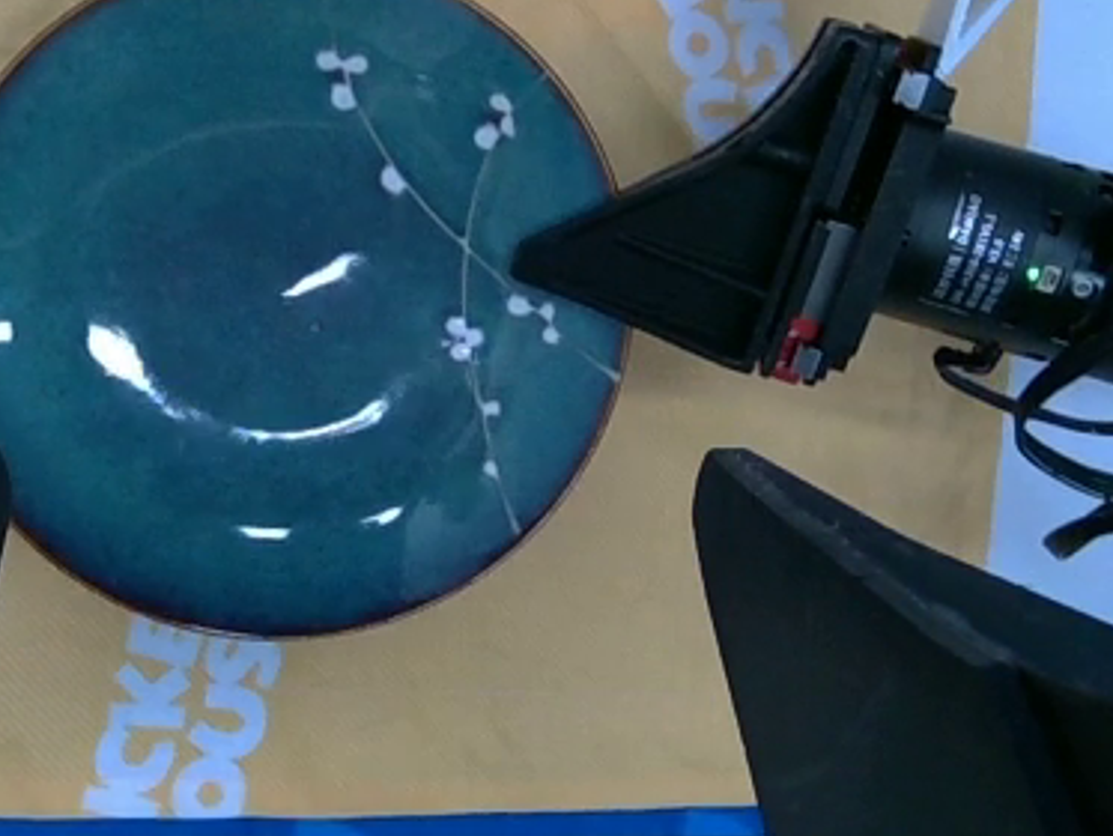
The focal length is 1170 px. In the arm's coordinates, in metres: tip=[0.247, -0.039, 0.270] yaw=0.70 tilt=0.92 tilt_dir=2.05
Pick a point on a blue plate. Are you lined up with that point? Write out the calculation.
Blue plate: pixel (258, 365)
Going straight down, the gripper lands at: (178, 387)
Gap right in the picture: about 0.025 m
Gap up in the picture: about 0.006 m
Picture right, in the arm's axes = (cos(yaw), sin(yaw)) = (cos(0.70), sin(0.70)) = (0.765, 0.644)
Picture up, in the arm's axes = (-sin(yaw), cos(yaw)) = (-0.644, 0.765)
Move = gap right * picture right + gap up * picture up = 0.025 * (0.765, 0.644) + 0.006 * (-0.644, 0.765) = (0.015, 0.021) m
Target = tip + move = (0.247, -0.039) + (0.015, 0.021) = (0.262, -0.018) m
Distance to move = sqrt(0.015^2 + 0.021^2) = 0.026 m
Lined up (within 0.02 m)? 0.026 >= 0.02, so no
